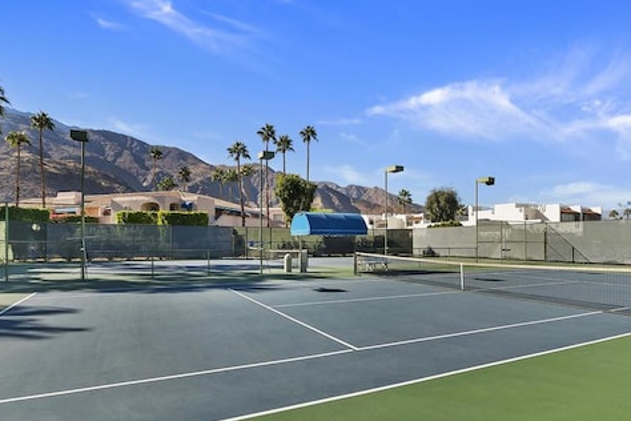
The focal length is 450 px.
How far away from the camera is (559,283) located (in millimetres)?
22169

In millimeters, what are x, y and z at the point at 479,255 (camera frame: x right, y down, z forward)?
(16452, 4501, 44712)

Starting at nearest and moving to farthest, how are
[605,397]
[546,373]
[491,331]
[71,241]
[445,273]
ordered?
[605,397]
[546,373]
[491,331]
[445,273]
[71,241]

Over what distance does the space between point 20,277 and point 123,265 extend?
411 inches

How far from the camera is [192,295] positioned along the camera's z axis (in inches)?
676

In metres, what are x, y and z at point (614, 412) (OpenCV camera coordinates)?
(3.69, 2.49, 5.42)

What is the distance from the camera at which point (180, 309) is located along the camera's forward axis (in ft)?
44.5

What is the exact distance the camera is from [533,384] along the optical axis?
21.4 feet

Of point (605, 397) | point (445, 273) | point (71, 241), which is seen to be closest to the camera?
point (605, 397)

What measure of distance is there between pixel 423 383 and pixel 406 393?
588 millimetres

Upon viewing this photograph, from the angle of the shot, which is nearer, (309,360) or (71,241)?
(309,360)

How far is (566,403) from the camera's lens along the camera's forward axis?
574 centimetres

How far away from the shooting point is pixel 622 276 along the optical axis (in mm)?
26726

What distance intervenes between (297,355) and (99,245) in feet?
121

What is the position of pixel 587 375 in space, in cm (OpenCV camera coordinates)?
(430, 260, 697)

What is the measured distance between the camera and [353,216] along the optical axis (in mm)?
39589

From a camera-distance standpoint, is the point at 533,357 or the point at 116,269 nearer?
the point at 533,357

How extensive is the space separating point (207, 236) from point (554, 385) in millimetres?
41014

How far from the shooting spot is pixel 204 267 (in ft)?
111

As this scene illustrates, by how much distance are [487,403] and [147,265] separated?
32.5 m

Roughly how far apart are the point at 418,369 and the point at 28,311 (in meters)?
11.6

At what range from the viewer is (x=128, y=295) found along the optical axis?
1705 cm
